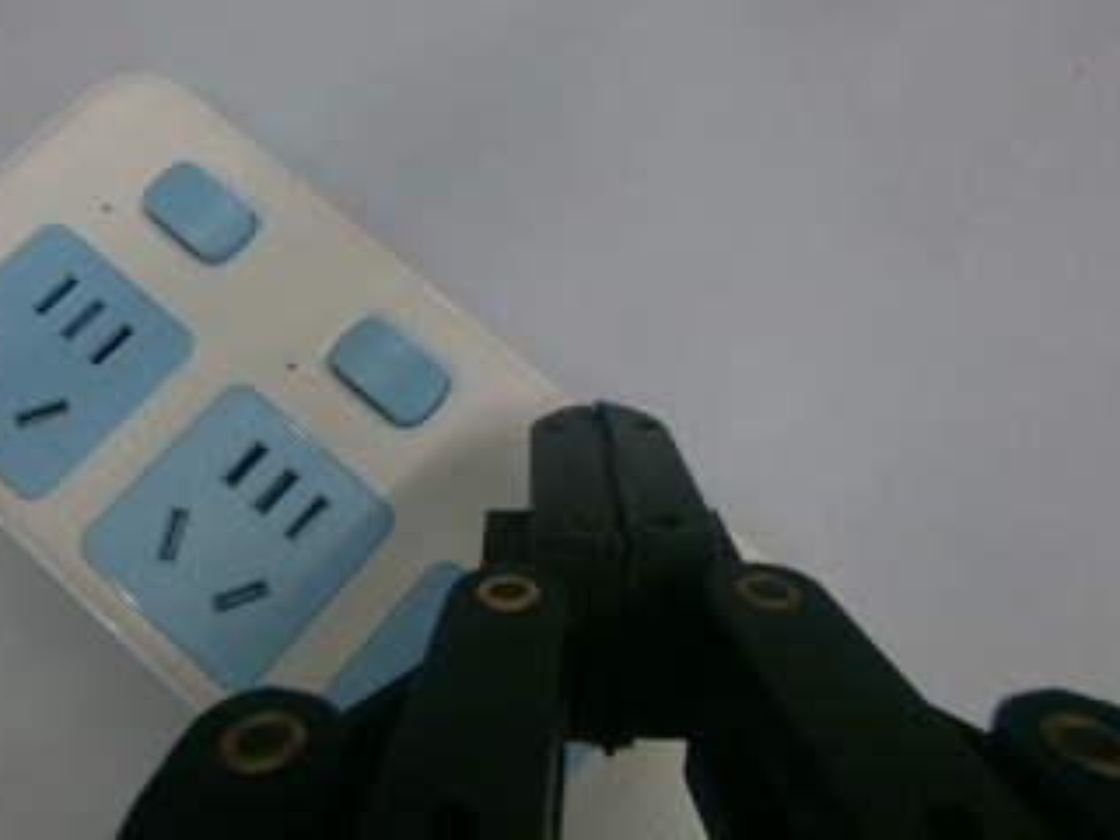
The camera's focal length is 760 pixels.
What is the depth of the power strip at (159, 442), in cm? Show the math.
Physical size ≈ 7.0 cm
Endpoints: (53, 573), (342, 217)
Size in the image = sqrt((342 - 53)^2 + (573 - 217)^2) = 459 px
Distance from the camera = focal length * physical size / size in the image = 760 * 7.0 / 459 = 11.6 cm
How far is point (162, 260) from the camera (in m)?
0.123
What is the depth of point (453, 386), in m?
0.121
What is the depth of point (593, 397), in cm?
15.2
